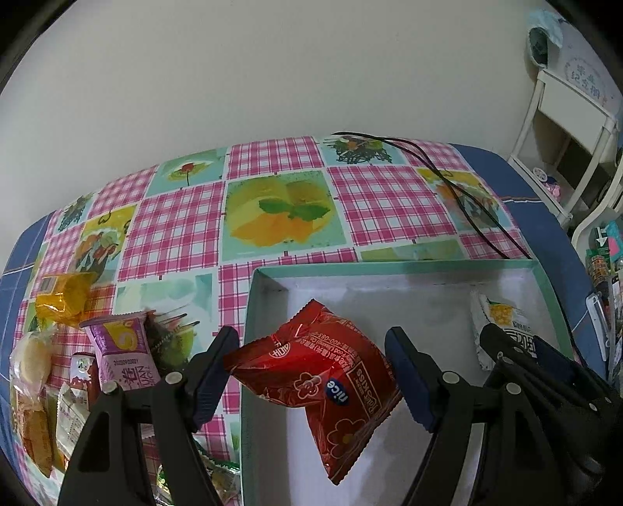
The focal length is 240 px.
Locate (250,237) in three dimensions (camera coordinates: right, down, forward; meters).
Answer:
(-0.055, -0.028, 0.216)

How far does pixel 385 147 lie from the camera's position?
30.9 centimetres

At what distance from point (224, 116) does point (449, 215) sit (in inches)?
12.97

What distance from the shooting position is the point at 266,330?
0.545ft

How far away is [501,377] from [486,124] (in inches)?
20.50

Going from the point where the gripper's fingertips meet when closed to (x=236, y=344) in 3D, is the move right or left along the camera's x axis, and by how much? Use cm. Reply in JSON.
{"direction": "left", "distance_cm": 3.4}

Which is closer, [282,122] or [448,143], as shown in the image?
[282,122]

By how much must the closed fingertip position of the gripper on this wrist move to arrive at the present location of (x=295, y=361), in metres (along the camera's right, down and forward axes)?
(-0.006, 0.003, -0.039)

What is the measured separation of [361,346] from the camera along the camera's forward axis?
0.09 m

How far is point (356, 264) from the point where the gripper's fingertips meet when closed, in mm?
64

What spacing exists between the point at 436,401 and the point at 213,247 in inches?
8.21

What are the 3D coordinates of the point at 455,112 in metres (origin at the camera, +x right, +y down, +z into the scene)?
(0.271, -0.290, 0.315)

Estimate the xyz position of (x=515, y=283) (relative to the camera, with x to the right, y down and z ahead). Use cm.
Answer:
(21.9, 1.7, 18.6)

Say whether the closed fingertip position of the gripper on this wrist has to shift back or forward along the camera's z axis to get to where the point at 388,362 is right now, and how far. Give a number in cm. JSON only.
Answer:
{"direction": "back", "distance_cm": 3.2}

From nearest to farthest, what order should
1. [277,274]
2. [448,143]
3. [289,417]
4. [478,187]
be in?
1. [289,417]
2. [277,274]
3. [478,187]
4. [448,143]

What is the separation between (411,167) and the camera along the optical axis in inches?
11.28

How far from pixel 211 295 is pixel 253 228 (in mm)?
74

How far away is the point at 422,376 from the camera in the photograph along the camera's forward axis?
7.2cm

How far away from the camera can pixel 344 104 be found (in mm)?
300

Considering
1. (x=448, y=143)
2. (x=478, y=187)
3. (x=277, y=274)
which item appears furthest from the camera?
(x=448, y=143)

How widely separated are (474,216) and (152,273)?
1.196 feet

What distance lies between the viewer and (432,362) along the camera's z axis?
0.260 feet

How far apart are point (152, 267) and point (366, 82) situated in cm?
37.7

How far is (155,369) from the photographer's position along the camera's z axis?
13.3cm

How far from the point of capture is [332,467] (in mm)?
76

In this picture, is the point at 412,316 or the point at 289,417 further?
the point at 412,316

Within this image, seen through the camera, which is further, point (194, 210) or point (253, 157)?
point (253, 157)
